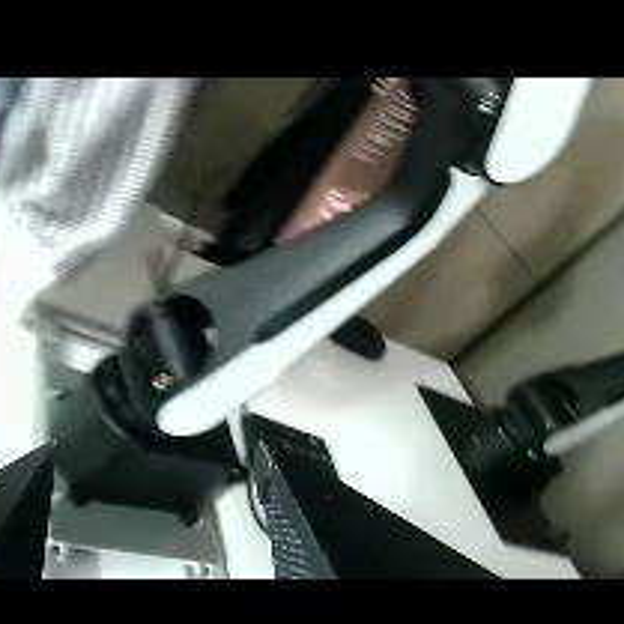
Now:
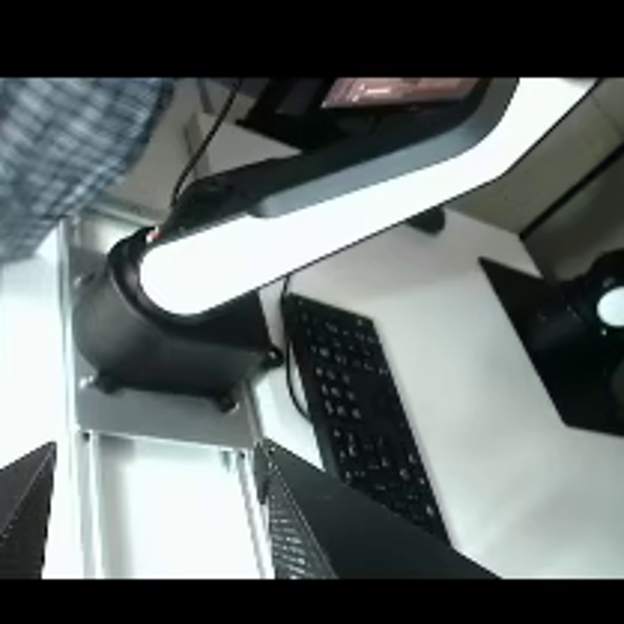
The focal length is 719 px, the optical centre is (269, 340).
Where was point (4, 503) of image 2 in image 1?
on the gripper
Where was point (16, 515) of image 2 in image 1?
on the gripper
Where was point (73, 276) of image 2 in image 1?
[49, 391]
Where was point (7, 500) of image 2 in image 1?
on the gripper
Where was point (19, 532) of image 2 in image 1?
on the gripper
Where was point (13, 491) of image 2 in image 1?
on the gripper
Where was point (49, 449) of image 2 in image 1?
on the gripper
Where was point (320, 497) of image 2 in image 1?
on the gripper
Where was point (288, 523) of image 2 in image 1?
on the gripper
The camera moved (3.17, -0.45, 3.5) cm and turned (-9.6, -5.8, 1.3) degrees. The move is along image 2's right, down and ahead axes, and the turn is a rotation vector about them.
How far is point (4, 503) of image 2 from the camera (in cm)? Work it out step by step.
In image 1: it moves with the camera, so can't triangulate
Depth by eye ≈ 12.4 cm
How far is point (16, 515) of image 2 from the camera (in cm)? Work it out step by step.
In image 1: it moves with the camera, so can't triangulate
Depth by eye ≈ 12.6 cm
